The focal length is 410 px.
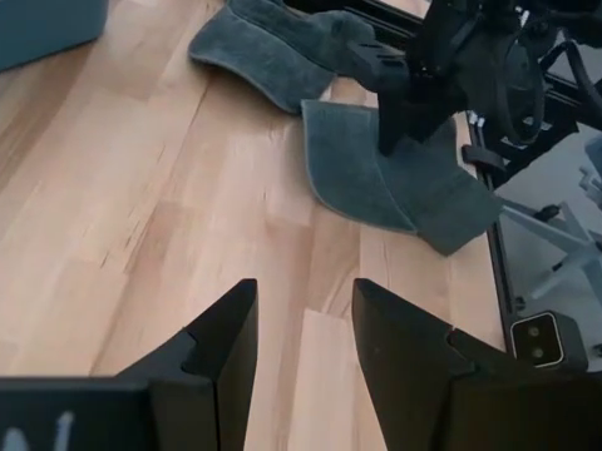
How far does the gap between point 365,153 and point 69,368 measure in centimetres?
30.4

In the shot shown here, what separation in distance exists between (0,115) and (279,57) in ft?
0.876

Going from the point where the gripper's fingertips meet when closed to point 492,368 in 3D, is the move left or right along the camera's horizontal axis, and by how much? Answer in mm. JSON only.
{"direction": "right", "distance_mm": 27}

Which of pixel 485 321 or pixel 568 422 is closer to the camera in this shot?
pixel 568 422

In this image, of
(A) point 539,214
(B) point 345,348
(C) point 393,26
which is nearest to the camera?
(B) point 345,348

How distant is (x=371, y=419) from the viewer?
0.302 metres

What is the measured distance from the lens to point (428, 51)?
0.332 metres

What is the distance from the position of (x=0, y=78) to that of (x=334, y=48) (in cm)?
34.3

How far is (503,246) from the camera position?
1.466 ft

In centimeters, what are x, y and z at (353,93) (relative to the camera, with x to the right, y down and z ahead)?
(6.3, -16.3, 50.7)

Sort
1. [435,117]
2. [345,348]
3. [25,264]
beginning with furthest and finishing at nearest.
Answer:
[435,117] → [345,348] → [25,264]

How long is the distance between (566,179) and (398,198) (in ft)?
5.731

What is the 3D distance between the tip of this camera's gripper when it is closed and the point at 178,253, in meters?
0.228

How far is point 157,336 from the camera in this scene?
27.7 centimetres

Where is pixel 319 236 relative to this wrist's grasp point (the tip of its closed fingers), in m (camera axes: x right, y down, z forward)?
(0.014, -0.010, 0.263)

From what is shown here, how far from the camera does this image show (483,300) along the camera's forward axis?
403mm

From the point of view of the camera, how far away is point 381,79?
309mm

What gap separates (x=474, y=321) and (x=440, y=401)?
355 mm

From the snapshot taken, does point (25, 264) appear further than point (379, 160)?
No

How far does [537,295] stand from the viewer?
5.146ft

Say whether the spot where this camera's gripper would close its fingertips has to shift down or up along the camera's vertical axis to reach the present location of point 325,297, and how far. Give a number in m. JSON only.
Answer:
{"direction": "down", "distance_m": 0.040}

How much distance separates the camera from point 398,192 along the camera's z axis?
0.405 metres

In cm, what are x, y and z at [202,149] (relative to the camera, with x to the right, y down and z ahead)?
(-9.3, -7.2, 37.8)

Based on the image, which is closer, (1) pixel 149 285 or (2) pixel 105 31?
(1) pixel 149 285

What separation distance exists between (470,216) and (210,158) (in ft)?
0.846

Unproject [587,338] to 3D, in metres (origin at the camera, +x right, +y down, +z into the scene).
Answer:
(1.100, 0.438, 1.632)

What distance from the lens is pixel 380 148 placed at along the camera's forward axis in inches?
15.69
